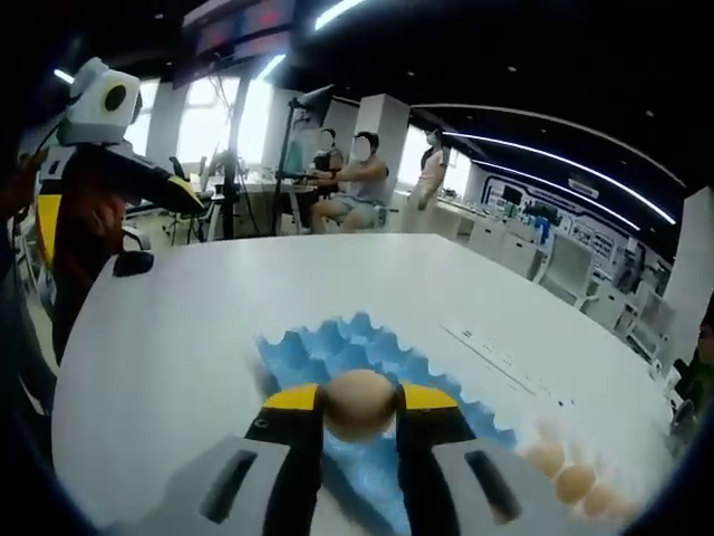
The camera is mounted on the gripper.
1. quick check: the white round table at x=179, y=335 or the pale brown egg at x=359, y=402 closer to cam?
pale brown egg
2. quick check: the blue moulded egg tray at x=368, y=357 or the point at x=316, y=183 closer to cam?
blue moulded egg tray at x=368, y=357
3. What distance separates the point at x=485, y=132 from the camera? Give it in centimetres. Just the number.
386.7
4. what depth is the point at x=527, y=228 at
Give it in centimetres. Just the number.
202.8
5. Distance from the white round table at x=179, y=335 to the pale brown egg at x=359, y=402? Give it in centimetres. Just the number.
25.0
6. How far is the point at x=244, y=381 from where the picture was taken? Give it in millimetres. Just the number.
197
